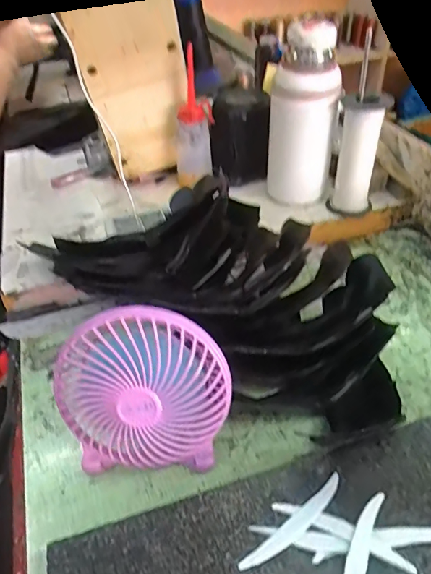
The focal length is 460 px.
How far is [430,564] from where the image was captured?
0.952 ft

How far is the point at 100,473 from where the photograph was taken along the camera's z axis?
37.2 cm

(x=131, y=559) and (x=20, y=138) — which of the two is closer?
(x=131, y=559)

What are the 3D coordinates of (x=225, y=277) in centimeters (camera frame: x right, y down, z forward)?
(1.2, -1.1, 51.4)

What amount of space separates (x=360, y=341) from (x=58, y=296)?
330 millimetres

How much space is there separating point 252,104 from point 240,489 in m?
0.483

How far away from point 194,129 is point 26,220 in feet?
0.863

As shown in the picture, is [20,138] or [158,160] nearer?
[158,160]

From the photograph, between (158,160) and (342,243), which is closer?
(342,243)

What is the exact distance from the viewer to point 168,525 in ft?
1.035

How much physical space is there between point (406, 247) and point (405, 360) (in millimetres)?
196

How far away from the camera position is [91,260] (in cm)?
46.8

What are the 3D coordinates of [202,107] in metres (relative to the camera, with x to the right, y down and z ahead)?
(-0.017, -0.247, 0.630)

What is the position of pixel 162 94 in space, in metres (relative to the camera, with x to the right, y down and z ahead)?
(-0.072, -0.260, 0.617)

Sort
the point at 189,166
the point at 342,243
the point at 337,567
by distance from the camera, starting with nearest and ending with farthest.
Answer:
the point at 337,567 < the point at 342,243 < the point at 189,166

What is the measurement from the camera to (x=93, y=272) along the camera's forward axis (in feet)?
1.522

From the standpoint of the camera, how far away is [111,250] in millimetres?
474

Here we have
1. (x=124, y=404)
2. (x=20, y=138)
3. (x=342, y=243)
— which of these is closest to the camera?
(x=124, y=404)

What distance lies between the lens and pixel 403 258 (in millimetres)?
579

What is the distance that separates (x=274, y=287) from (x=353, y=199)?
0.212 metres

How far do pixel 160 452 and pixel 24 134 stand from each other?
0.699 metres

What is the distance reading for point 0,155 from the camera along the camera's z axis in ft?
2.631

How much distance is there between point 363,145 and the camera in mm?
549
